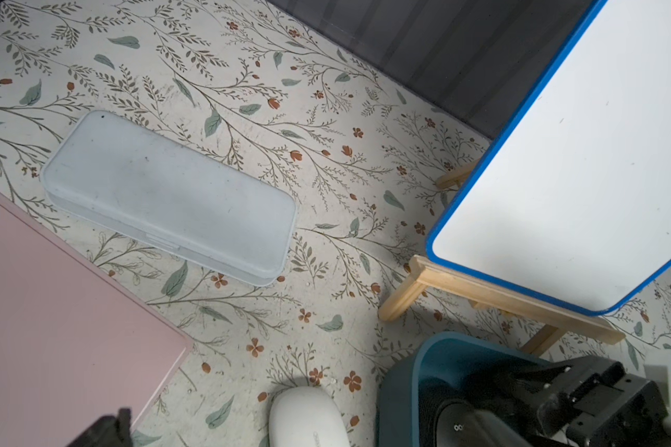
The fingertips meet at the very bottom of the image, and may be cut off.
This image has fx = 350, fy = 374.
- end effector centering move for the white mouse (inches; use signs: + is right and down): [0.5, 5.9]
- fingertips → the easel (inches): 8.6
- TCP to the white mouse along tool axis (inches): 3.8
